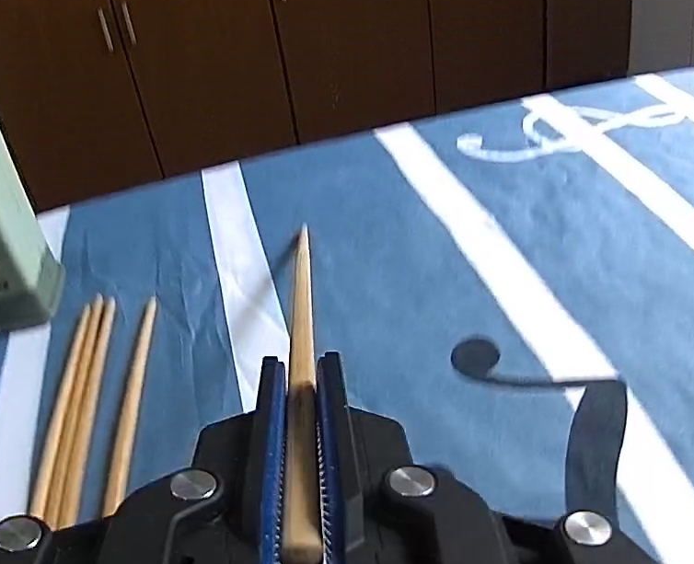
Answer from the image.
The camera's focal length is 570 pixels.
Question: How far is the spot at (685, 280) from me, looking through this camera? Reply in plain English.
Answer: Looks like 10.4 in.

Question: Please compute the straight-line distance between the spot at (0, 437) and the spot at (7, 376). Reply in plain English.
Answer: Around 1.6 in.

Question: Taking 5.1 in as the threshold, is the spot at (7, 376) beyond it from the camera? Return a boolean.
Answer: True

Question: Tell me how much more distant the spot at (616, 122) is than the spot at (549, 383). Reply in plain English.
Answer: Roughly 6.4 in.

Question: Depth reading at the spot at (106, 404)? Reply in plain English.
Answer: 9.7 in.

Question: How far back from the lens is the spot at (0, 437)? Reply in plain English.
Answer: That's 9.1 in.

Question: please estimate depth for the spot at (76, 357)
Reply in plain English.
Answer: I'd say 10.4 in.

